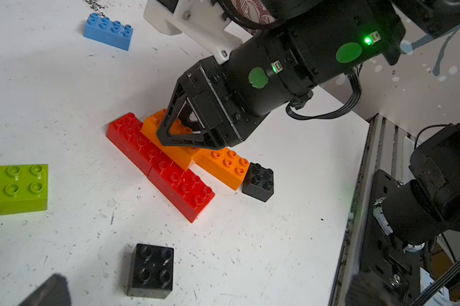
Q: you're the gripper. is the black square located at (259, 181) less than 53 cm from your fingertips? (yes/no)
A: Yes.
